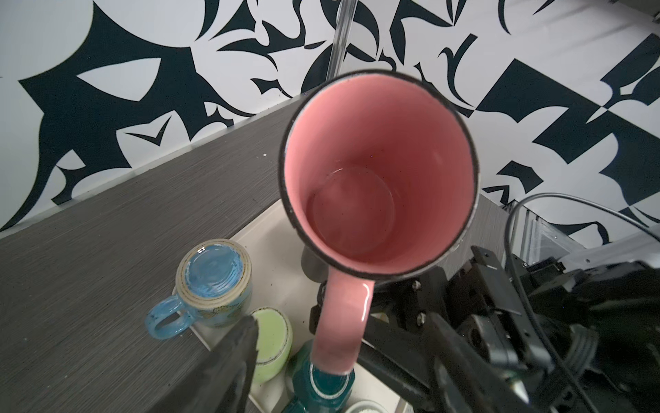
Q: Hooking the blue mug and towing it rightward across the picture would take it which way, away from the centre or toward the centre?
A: toward the centre
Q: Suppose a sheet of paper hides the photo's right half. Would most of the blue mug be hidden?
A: no
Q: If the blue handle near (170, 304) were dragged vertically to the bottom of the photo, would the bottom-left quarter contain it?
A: yes
